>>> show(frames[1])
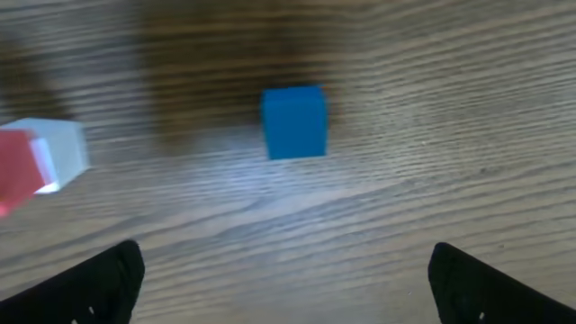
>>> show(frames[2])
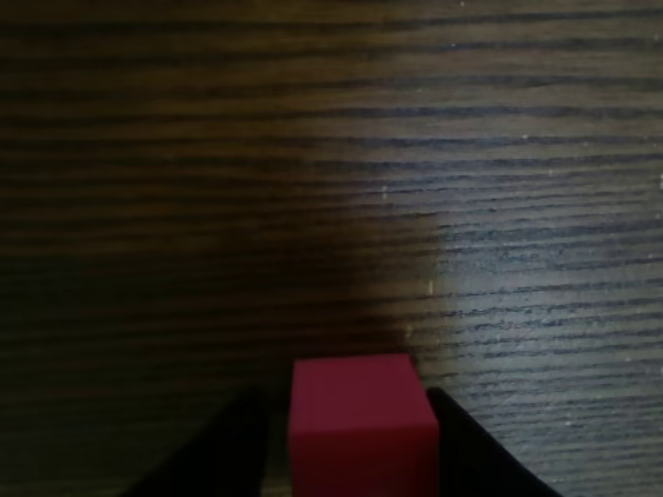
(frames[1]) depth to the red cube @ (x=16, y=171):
11.4cm
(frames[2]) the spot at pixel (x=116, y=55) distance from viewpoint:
8.7cm
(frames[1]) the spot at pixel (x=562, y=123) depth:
15.3cm
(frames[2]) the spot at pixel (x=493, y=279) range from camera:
9.8cm
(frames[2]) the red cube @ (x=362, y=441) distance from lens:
7.5cm
